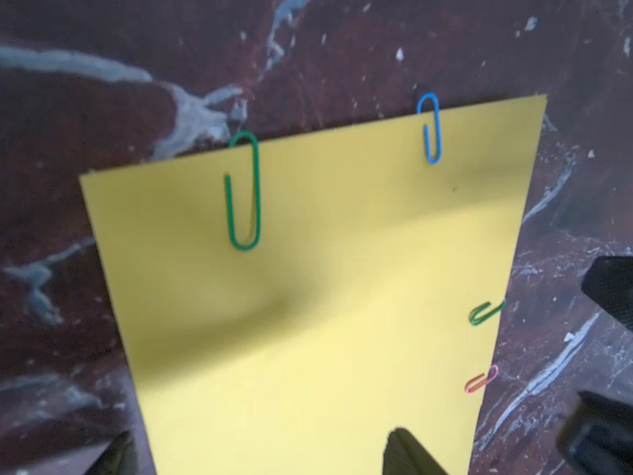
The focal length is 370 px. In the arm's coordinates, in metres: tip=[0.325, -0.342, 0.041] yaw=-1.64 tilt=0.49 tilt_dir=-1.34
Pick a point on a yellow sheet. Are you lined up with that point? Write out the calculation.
Yellow sheet: pixel (306, 336)
Spot straight below the gripper: (231, 389)
Offset right in the picture ≈ 0.025 m
Offset up in the picture ≈ 0.011 m
Picture right, in the arm's axes = (cos(yaw), sin(yaw)) = (cos(-1.64), sin(-1.64)) = (-0.069, -0.998)
Picture up, in the arm's axes = (-sin(yaw), cos(yaw)) = (0.998, -0.069)
Move = offset right * picture right + offset up * picture up = 0.025 * (-0.069, -0.998) + 0.011 * (0.998, -0.069) = (0.009, -0.026) m
Target = tip + move = (0.325, -0.342) + (0.009, -0.026) = (0.334, -0.368) m
Length of the move = sqrt(0.009^2 + (-0.026)^2) = 0.028 m
Lined up (within 0.02 m)? 0.028 >= 0.02, so no
